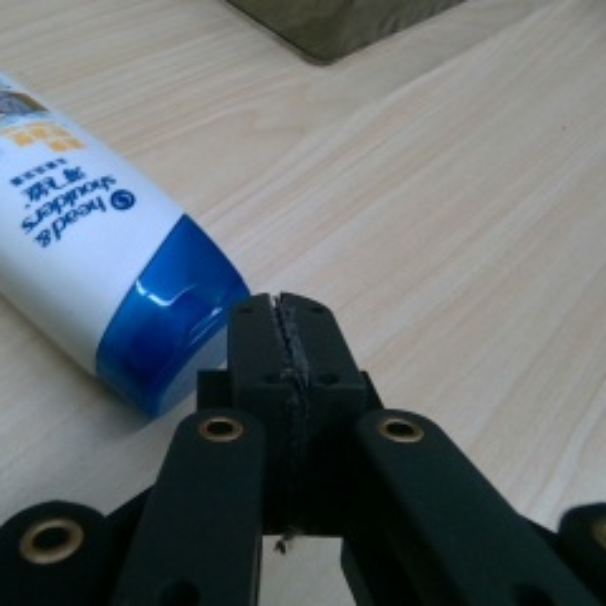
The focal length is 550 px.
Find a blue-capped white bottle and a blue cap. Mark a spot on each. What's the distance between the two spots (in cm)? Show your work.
Blue-capped white bottle: at (46, 210), depth ≈ 14.8 cm
Blue cap: at (162, 334), depth ≈ 13.7 cm
Offset in the image plane ≈ 4.6 cm
Depth offset = 14.8 - 13.7 = 1.1 cm
Distance = √(offset in the image plane² + depth offset²) = √(4.6² + 1.1²) = 4.7 cm
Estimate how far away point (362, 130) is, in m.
0.252
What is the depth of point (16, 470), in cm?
14.3
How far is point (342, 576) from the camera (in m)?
0.139
